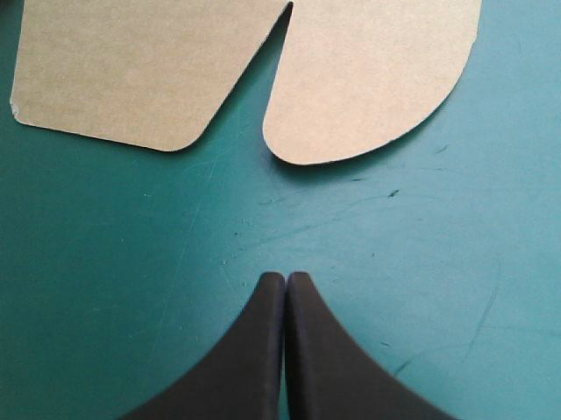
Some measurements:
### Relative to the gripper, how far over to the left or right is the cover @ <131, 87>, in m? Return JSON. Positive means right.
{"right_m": -0.085}

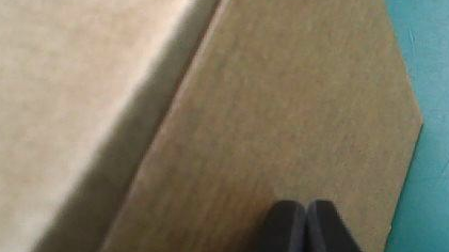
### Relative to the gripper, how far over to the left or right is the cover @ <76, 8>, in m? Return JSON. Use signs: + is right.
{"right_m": -0.037}

